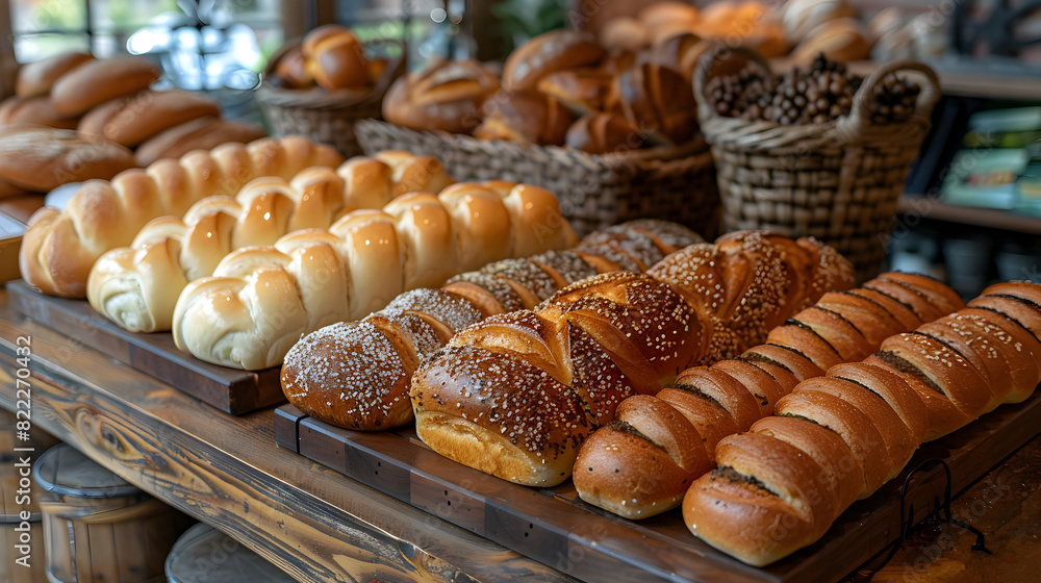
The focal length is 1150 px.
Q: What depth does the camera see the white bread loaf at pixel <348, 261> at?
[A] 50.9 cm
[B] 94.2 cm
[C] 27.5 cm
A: B
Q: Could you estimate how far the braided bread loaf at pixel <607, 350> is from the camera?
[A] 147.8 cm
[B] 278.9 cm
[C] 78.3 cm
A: C
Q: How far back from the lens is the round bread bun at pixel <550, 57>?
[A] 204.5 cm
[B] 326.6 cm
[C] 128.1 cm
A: C
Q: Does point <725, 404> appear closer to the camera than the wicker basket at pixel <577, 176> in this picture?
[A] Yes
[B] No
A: A
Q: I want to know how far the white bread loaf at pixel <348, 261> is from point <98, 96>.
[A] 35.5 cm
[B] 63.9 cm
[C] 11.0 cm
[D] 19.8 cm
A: B
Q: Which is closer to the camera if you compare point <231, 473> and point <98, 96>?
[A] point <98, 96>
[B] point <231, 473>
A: B
